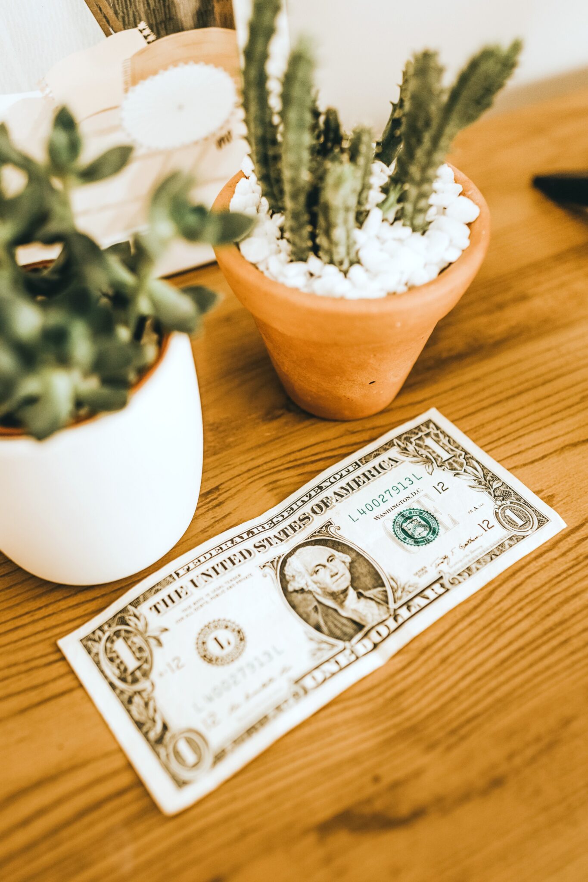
1. What's the physical length of the one dollar bill near (299,603)?
0.156 m
2. the terracotta pot near (349,330), width
0.090 m
3. Report the point-to-point distance between the terracotta pot near (349,330) and the one dollar bill near (299,603).
0.091 m
